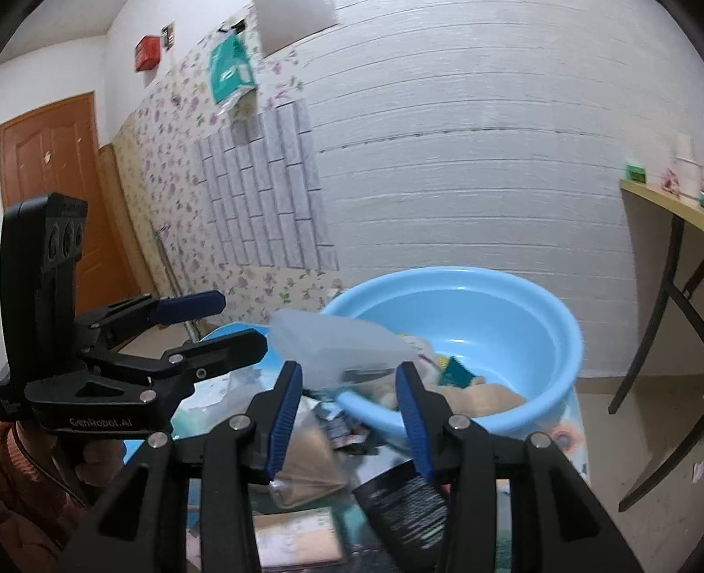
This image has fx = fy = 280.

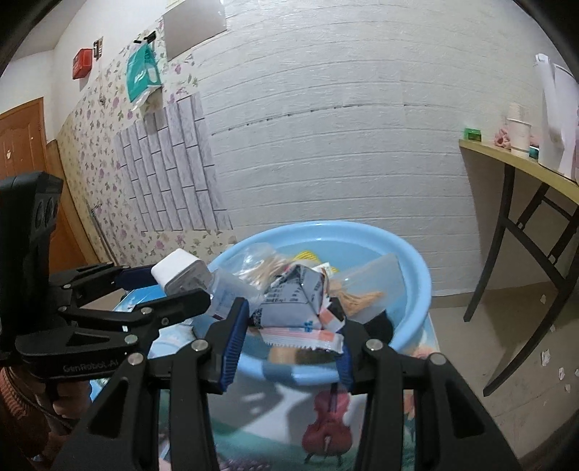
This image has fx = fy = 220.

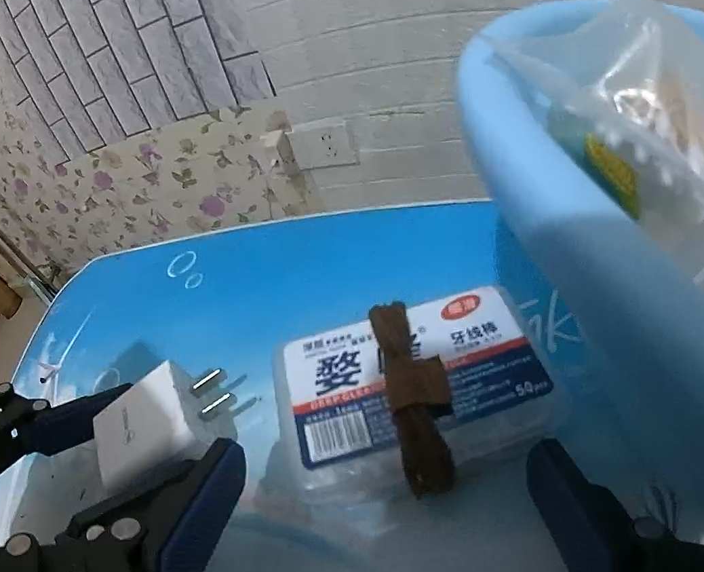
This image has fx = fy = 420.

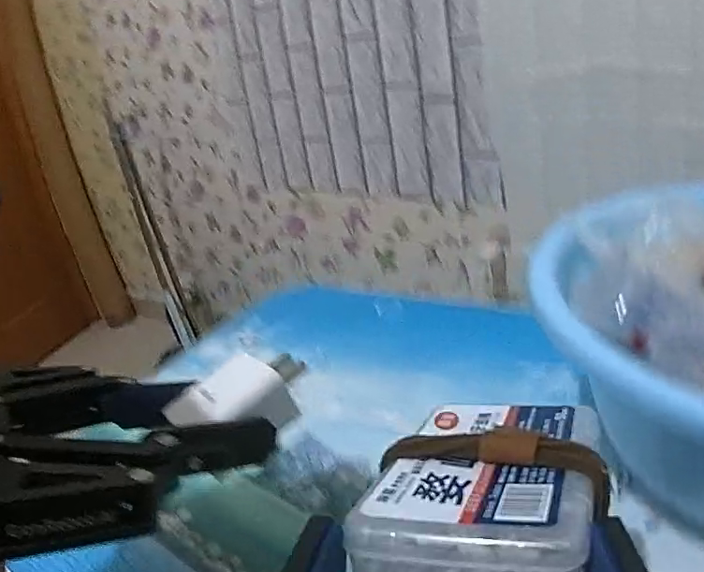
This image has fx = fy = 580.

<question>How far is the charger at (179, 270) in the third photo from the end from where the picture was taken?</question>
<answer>14.7cm</answer>
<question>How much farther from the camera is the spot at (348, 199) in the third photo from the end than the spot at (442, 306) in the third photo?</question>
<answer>61.0cm</answer>
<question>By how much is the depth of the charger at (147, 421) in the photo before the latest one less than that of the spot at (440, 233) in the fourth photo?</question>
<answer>92.1cm</answer>
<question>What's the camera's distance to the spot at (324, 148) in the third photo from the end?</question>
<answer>66.3cm</answer>
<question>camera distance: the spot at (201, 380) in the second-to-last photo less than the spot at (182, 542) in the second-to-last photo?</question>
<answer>No</answer>
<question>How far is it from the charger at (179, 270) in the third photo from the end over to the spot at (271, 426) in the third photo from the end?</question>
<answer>17.1cm</answer>
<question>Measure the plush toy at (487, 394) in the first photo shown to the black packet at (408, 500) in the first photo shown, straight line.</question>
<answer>10.3cm</answer>
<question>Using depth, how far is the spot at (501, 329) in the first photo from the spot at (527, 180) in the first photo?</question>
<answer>50.6cm</answer>
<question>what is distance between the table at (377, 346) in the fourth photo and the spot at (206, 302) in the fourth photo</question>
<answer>140.6cm</answer>
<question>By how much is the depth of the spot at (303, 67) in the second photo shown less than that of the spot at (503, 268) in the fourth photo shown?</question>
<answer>45.0cm</answer>
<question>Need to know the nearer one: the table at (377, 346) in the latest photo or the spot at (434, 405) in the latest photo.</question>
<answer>The spot at (434, 405) in the latest photo</answer>
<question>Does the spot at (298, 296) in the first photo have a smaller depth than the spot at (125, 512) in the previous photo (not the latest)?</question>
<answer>No</answer>
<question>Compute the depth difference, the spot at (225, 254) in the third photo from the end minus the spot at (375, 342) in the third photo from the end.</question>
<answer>21.6cm</answer>
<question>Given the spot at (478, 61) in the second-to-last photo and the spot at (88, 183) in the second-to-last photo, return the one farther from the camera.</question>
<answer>The spot at (88, 183) in the second-to-last photo</answer>
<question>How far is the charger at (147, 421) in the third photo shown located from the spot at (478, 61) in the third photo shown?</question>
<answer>14.3cm</answer>
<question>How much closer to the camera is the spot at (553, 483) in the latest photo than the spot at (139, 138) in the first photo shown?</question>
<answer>100.1cm</answer>
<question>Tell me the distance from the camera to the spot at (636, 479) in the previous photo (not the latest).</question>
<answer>9.2cm</answer>
